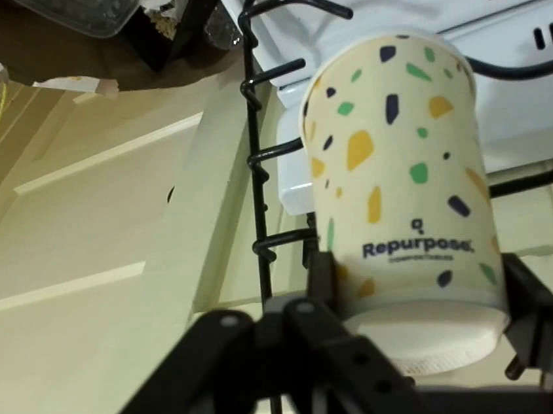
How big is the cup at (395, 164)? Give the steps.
Actual span ≈ 12.8 cm
Edge pixels: (376, 37), (427, 373)
Apparent span = √((427 - 376)² + (373 - 37)²) = 340 px
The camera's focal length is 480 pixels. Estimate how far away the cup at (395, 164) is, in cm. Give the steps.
Depth = focal length × actual span / apparent span = 480 × 12.8 / 340 = 18.1 cm
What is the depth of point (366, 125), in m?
0.170
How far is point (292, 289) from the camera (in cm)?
42.2
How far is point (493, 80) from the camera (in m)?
0.358
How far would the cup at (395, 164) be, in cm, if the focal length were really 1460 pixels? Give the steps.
Depth = focal length × actual span / apparent span = 1460 × 12.8 / 340 = 55.0 cm
